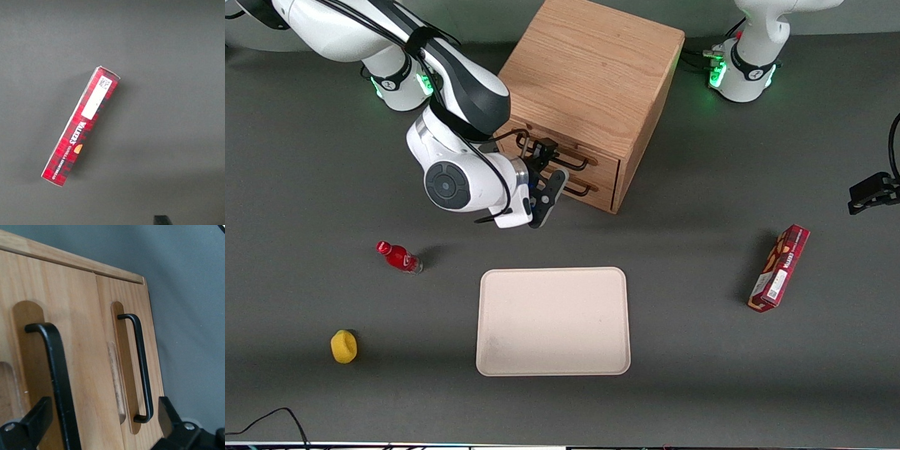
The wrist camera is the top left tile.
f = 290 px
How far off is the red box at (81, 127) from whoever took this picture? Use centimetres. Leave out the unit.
48.3
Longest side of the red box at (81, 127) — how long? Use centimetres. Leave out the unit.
21.6
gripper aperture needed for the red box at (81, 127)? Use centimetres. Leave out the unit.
4.0
